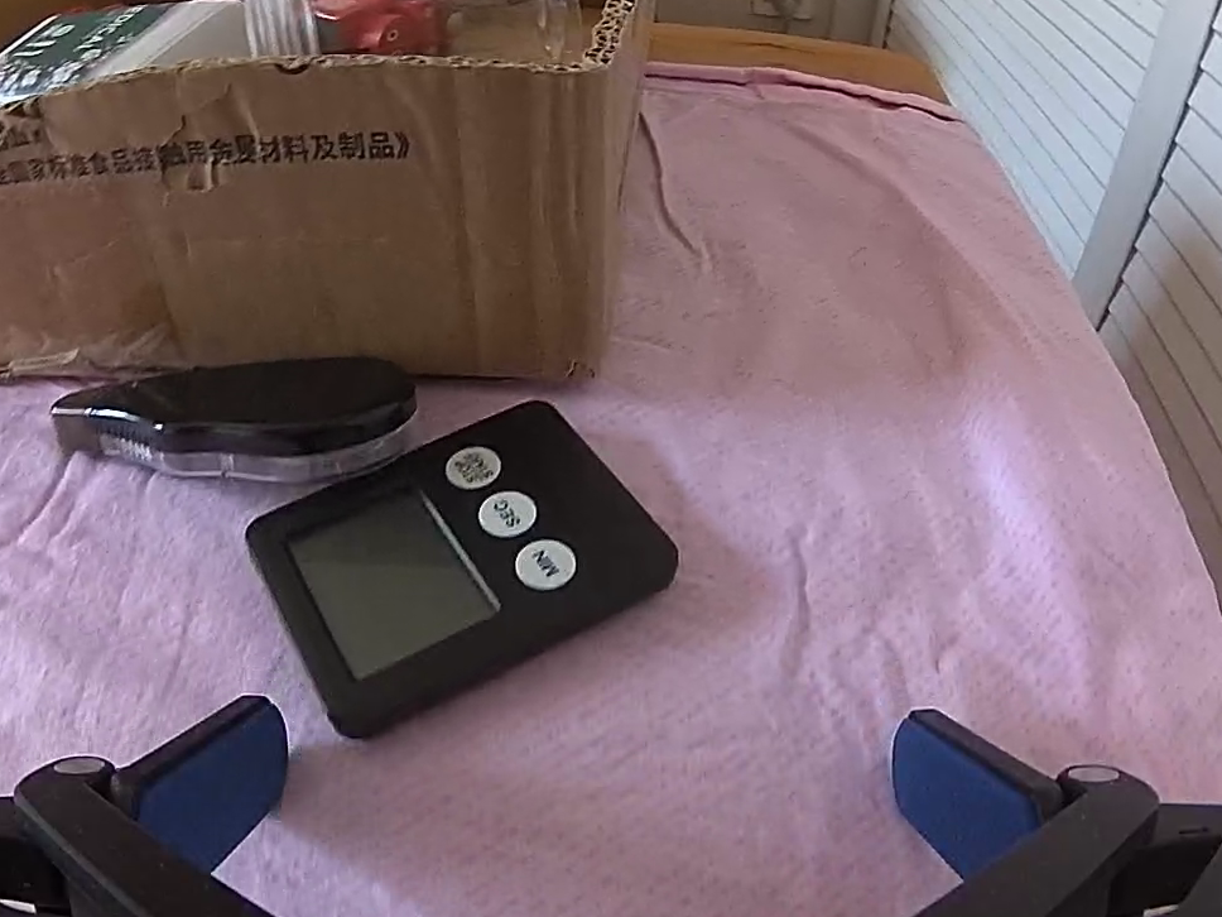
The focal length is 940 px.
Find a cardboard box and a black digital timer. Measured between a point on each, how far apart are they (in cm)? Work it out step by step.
Cardboard box: at (424, 214), depth ≈ 17.5 cm
Black digital timer: at (446, 567), depth ≈ 16.9 cm
Difference across the image ≈ 6.8 cm
Depth difference = 17.5 − 16.9 = 0.6 cm
Distance = √(difference across the image² + depth difference²) = √(6.8² + 0.6²) = 6.8 cm
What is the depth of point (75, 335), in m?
0.203
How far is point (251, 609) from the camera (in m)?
0.171
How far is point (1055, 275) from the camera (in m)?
0.261
